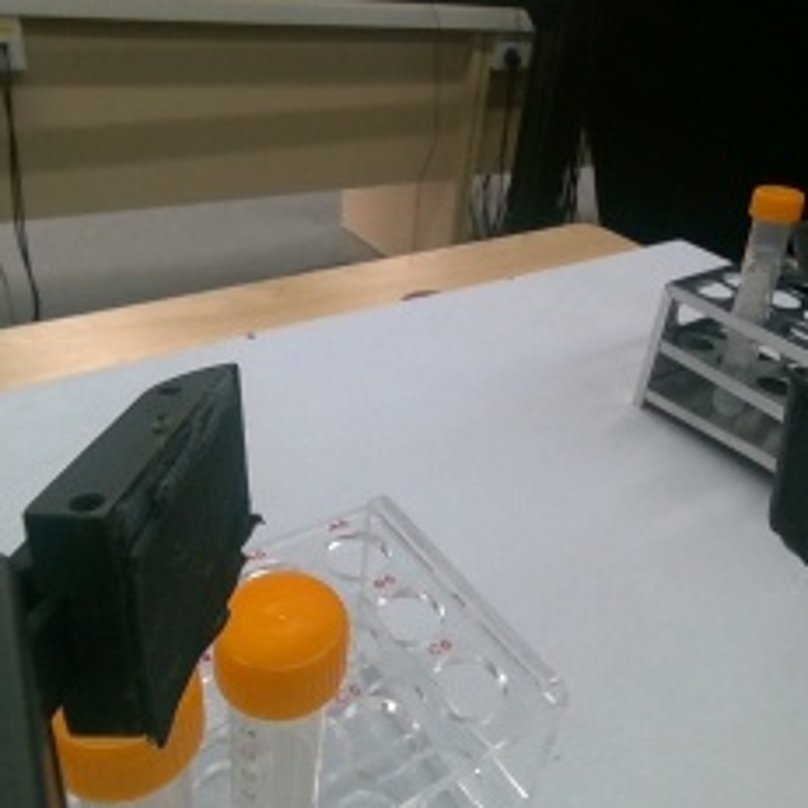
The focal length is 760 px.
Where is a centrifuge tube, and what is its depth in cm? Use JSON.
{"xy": [288, 634], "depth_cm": 11.4}
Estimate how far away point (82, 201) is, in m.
1.427
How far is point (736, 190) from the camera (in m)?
1.259
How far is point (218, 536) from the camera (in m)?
0.088
